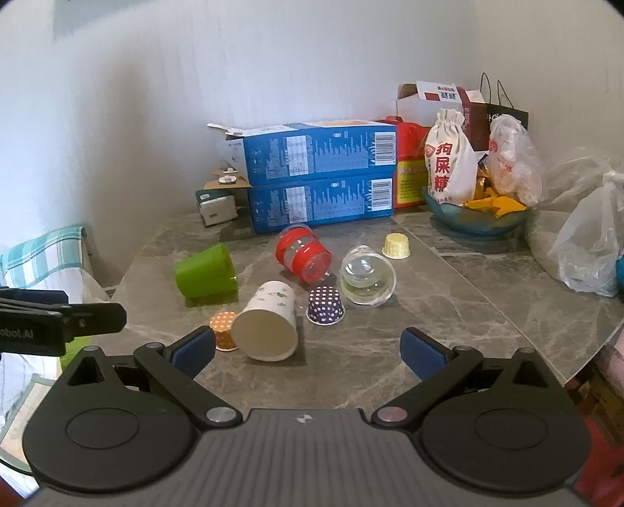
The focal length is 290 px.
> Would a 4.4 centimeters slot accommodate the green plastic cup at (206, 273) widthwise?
No.
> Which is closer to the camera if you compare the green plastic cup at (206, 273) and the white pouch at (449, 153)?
The green plastic cup.
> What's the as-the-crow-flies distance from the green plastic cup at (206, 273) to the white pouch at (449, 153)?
46.8 centimeters.
